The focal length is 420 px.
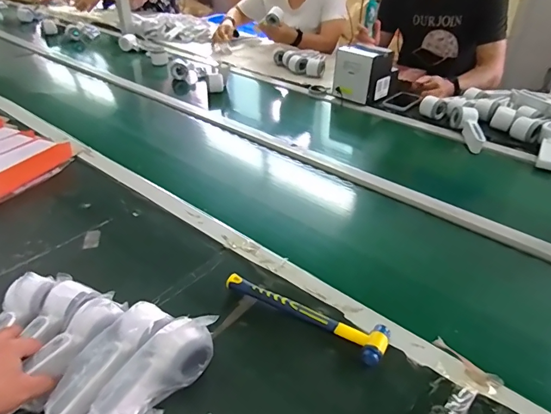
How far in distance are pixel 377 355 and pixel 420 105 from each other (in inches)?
34.11

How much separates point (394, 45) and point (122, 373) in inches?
60.74

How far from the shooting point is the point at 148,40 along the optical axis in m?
1.789

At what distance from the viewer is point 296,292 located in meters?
0.641

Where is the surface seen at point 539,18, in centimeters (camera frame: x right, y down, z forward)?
(145.7, -103.8, 229.6)

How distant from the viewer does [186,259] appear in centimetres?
69.9

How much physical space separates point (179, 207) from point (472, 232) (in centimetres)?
55.9

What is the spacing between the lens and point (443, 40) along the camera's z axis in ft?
4.776

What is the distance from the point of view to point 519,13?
2.342 metres

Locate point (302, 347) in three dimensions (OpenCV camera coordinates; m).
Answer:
(0.036, 0.187, 0.555)

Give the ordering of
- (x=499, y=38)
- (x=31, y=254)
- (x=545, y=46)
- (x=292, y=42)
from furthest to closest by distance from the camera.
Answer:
(x=545, y=46) → (x=292, y=42) → (x=499, y=38) → (x=31, y=254)

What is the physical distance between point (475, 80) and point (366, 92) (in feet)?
1.288

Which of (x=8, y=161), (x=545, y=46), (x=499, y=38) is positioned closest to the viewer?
(x=8, y=161)

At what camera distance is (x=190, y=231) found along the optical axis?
0.769 metres

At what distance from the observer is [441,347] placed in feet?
1.833

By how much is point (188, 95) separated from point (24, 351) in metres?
1.112

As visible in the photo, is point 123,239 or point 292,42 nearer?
point 123,239

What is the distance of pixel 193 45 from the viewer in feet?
5.816

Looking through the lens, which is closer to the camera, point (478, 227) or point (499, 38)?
point (478, 227)

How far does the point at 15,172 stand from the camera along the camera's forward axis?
0.845m

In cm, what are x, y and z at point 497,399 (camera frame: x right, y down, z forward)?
(26.2, 22.7, 49.1)

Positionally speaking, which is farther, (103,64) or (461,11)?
(103,64)

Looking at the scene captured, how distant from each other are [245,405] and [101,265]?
1.122 ft
